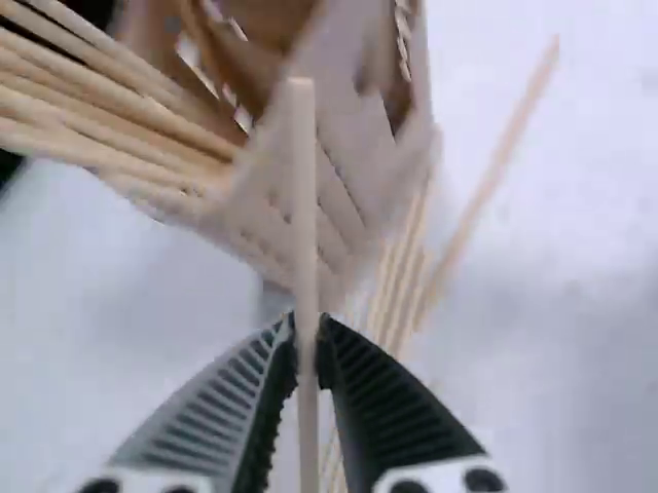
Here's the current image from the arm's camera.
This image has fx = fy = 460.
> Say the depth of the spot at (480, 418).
Around 10.1 inches.
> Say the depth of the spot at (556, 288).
Around 10.4 inches.
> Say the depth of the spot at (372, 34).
Around 7.0 inches.
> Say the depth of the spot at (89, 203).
Around 15.0 inches.
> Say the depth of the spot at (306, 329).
Around 5.0 inches.
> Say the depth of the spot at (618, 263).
Around 10.3 inches.
